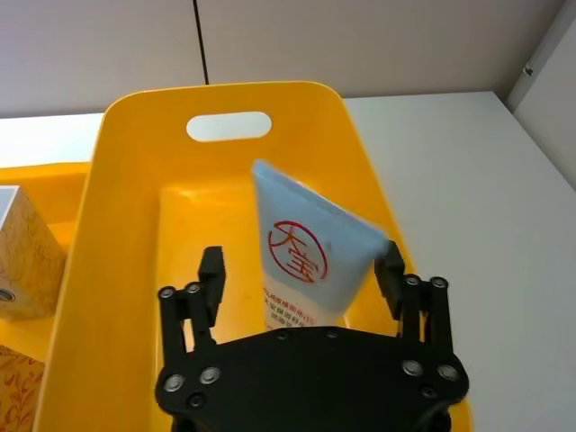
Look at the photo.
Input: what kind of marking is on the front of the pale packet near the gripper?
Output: a red circle with writing inside
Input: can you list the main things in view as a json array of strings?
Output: ["black gripper", "pale packet", "yellow-orange bin", "patterned boxes", "white tabletop"]
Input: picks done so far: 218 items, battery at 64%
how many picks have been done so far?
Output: 218 items have been picked so far.
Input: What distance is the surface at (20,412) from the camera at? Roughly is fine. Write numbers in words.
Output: Two hundred forty-two millimetres
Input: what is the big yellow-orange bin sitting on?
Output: a white tabletop
